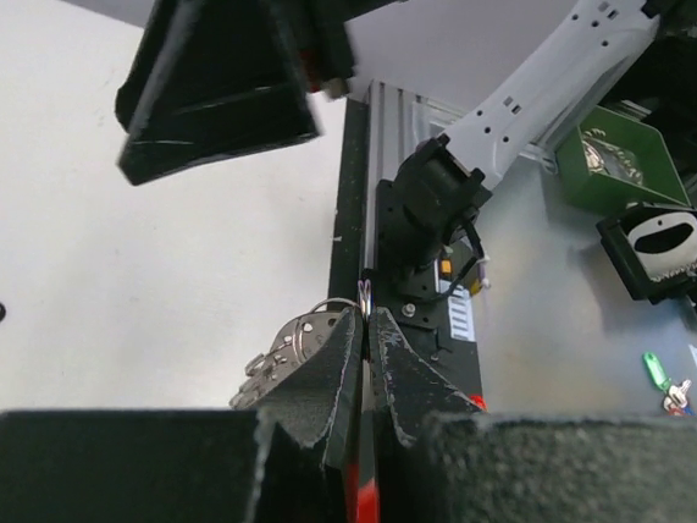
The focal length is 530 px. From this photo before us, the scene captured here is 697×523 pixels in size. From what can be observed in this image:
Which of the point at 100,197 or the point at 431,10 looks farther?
the point at 431,10

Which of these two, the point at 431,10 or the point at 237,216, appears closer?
the point at 237,216

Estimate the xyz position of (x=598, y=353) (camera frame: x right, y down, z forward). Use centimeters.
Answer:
(30.0, 11.0, 61.9)

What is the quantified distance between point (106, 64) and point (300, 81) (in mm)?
514

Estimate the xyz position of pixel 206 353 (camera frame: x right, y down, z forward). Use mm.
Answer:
(-119, 78, 454)

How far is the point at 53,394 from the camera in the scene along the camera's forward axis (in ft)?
1.304

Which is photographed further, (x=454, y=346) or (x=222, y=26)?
(x=454, y=346)

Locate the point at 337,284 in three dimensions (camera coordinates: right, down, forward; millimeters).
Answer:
(-11, 23, 548)

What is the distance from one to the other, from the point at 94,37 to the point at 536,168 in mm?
626

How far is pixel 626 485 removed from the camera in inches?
1.19

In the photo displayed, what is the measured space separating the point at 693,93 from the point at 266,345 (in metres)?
1.855

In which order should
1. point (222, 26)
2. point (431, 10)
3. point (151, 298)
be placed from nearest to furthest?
point (222, 26)
point (151, 298)
point (431, 10)

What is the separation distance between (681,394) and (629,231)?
22.6 centimetres

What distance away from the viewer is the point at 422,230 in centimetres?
53.8

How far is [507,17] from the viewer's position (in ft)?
2.324

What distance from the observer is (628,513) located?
0.096ft

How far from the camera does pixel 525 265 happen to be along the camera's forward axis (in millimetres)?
665

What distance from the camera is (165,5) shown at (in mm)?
219

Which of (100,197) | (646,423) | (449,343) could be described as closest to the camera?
(646,423)

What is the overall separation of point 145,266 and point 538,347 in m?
0.423

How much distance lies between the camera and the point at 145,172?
0.703 ft

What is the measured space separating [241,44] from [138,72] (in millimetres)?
66

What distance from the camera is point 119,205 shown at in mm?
510
